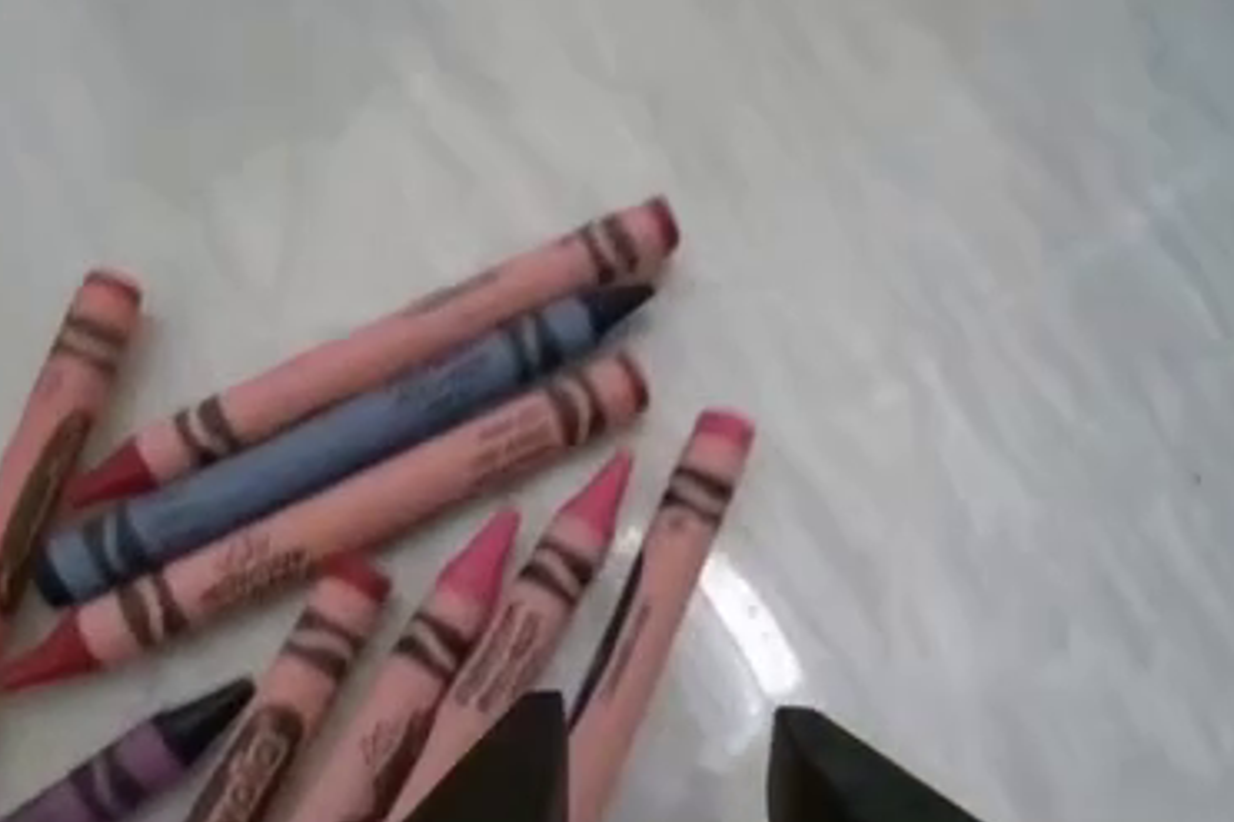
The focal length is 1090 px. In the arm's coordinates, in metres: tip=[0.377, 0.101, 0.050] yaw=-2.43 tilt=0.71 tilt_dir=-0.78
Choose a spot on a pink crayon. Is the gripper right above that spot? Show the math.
Pink crayon: pixel (646, 600)
Where the gripper would land: (672, 789)
Gap right in the picture ≈ -0.002 m
Gap up in the picture ≈ 0.023 m
Picture right, in the arm's axes = (cos(yaw), sin(yaw)) = (cos(-2.43), sin(-2.43)) = (-0.757, -0.653)
Picture up, in the arm's axes = (-sin(yaw), cos(yaw)) = (0.653, -0.757)
Move = gap right × picture right + gap up × picture up = -0.002 × (-0.757, -0.653) + 0.023 × (0.653, -0.757) = (0.017, -0.016) m
Goal = tip + move = (0.377, 0.101) + (0.017, -0.016) = (0.394, 0.085) m
Length of the move = √(0.017² + (-0.016)²) = 0.023 m
Lined up (within 0.02 m)? 0.023 ≥ 0.02, so no
